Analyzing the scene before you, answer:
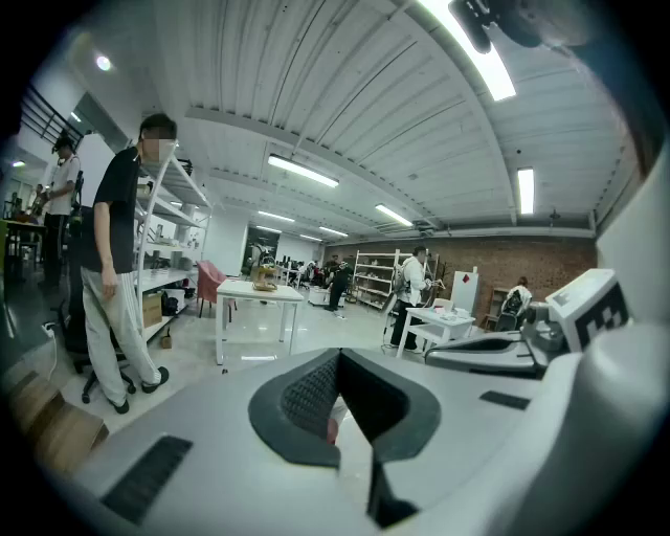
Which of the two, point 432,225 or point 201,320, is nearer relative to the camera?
point 201,320

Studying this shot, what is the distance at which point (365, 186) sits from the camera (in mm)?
3014

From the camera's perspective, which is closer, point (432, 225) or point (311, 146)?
point (311, 146)

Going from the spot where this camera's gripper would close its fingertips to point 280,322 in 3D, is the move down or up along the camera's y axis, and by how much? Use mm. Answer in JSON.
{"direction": "down", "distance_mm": 907}

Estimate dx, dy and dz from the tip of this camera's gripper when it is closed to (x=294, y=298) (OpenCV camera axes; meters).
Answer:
(-0.418, 0.236, 1.402)

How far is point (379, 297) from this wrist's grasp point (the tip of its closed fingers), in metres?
5.288

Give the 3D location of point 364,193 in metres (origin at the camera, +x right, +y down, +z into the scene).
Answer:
(0.654, -1.752, 3.355)

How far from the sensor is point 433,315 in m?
1.551

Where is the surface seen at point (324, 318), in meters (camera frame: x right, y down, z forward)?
(-0.267, 1.083, 3.366)

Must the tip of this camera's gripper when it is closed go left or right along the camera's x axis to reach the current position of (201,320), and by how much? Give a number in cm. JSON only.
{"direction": "left", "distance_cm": 204.4}

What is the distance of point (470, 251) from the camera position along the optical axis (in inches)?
126.25

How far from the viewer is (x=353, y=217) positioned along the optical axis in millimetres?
4717

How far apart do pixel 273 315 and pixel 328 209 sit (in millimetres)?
3118

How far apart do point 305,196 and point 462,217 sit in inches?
159.87

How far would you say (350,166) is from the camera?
231.5cm

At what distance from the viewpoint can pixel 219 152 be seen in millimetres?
2217

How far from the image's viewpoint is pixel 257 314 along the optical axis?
9.113 feet

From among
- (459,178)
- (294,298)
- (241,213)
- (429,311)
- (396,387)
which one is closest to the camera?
(396,387)

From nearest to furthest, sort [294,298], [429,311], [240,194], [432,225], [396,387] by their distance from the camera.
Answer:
1. [396,387]
2. [294,298]
3. [429,311]
4. [432,225]
5. [240,194]

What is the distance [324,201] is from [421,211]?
101.12 inches

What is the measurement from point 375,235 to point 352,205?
1909 millimetres

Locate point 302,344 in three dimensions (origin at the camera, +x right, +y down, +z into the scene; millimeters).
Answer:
(-476, 1053, 2049)

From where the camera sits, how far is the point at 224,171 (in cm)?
292.4

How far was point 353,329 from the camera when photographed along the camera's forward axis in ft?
9.861

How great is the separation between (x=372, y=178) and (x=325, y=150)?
38.03 inches

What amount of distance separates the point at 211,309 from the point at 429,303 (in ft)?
16.161

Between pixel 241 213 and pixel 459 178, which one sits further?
pixel 241 213
